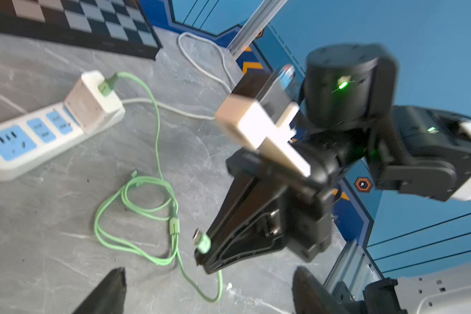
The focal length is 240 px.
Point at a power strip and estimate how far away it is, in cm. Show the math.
Position in the image: (14, 145)
Edges: (29, 113), (54, 156)
Span in the image = sqrt((54 - 29)**2 + (156 - 113)**2) = 50 px
Real span ~ 5.7 cm
Distance = focal length * real span / span in the image = 240 * 5.7 / 50 = 27.4 cm
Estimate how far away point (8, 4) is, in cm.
34.4
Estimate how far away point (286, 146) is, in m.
0.184
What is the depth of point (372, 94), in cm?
20.8
